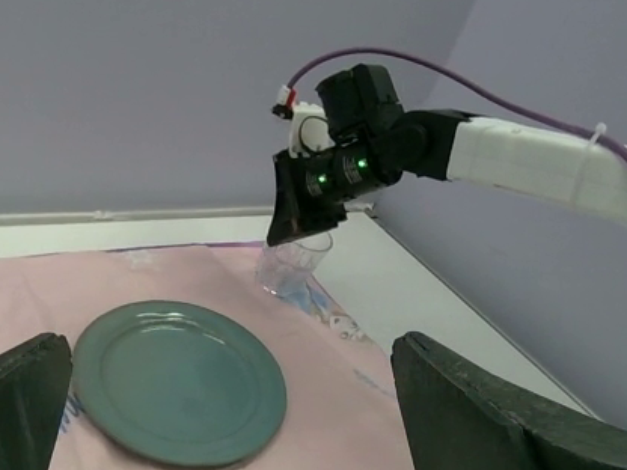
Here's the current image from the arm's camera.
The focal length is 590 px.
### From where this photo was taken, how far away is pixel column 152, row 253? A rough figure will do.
30 inches.

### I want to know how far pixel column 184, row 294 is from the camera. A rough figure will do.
28 inches.

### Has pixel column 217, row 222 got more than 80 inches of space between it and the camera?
No.

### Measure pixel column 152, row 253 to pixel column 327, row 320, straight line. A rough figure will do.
10 inches.

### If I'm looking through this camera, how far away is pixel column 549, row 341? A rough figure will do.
36 inches.

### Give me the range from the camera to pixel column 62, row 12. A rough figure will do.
25 inches.

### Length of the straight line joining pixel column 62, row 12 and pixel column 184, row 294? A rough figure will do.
14 inches.

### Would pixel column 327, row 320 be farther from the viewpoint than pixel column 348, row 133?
Yes.

